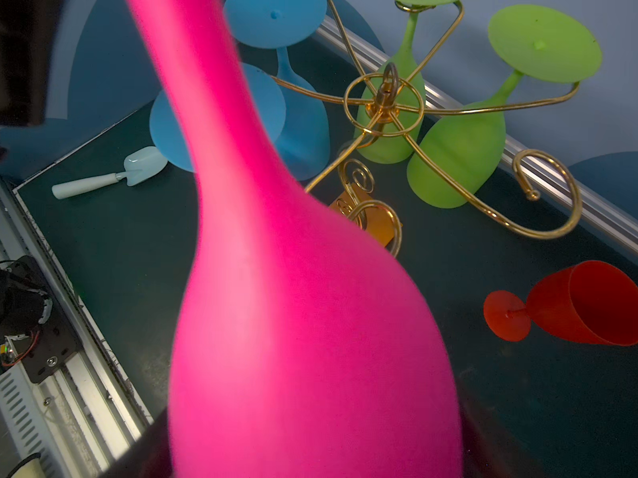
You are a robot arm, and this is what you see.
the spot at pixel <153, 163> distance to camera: 52.2 cm
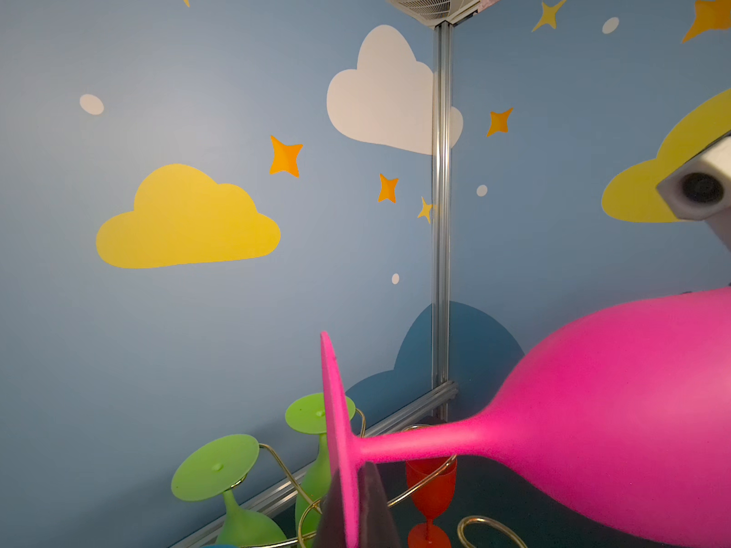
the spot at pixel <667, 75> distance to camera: 52.6 cm
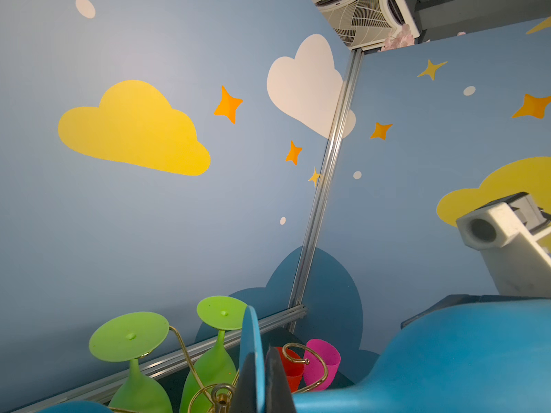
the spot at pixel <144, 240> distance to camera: 43.6 cm
